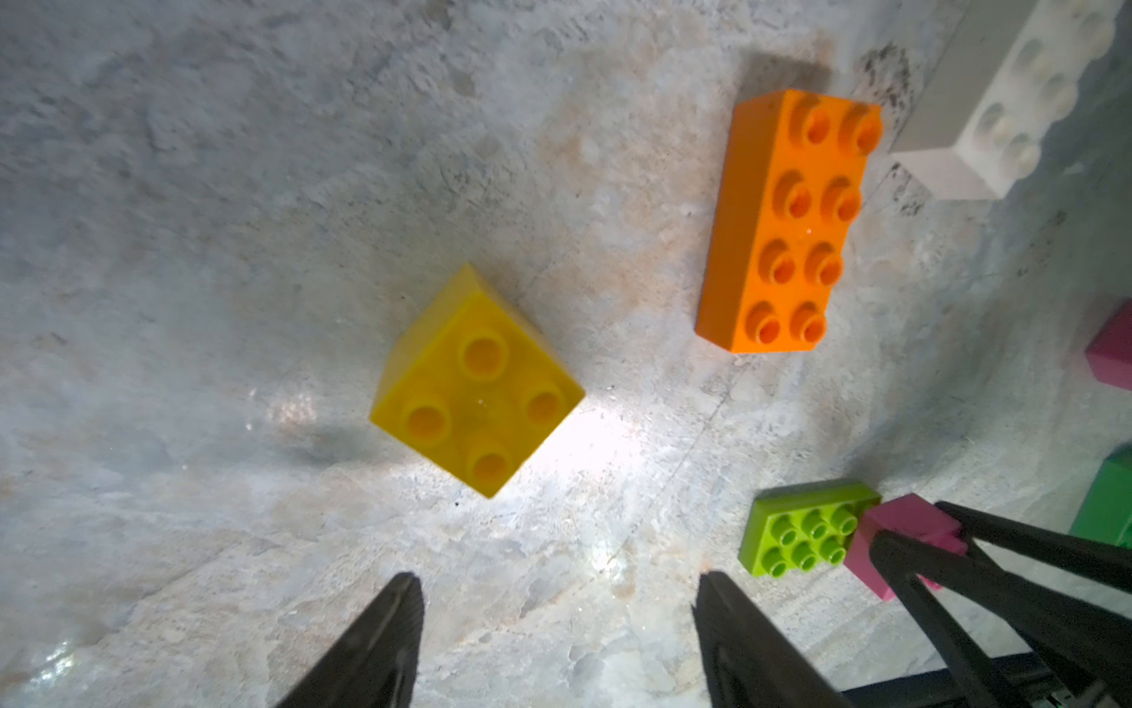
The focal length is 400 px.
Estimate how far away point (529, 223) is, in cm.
10.7
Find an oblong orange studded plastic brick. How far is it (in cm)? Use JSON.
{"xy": [803, 143], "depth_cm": 9.7}
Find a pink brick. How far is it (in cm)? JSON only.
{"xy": [905, 514], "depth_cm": 17.6}
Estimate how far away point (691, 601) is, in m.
0.183
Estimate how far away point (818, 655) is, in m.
0.236
